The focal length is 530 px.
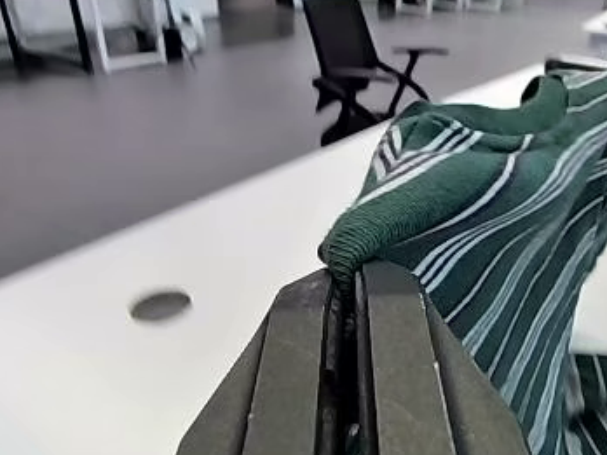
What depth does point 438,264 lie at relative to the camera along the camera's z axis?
120mm

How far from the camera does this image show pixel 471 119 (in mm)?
149

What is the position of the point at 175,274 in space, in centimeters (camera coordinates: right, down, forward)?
(-12.9, 4.8, 53.0)

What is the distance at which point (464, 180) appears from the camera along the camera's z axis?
5.01 inches

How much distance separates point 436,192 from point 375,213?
21 millimetres

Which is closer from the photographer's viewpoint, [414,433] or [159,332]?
[414,433]

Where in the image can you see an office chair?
(354, 39)

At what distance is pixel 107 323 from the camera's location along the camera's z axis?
46.3 cm

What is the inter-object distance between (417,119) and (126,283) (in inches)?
16.87

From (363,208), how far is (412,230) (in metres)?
0.01

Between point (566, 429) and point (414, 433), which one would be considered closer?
point (414, 433)

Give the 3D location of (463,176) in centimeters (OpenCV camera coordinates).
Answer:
(3.9, -1.2, 12.7)

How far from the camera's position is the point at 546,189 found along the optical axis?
154mm

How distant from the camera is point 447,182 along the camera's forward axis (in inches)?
4.88

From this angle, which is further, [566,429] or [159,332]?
[159,332]

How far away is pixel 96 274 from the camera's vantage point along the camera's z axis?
0.52 meters

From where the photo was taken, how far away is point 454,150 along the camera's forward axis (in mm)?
136

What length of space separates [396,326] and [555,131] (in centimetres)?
12.7
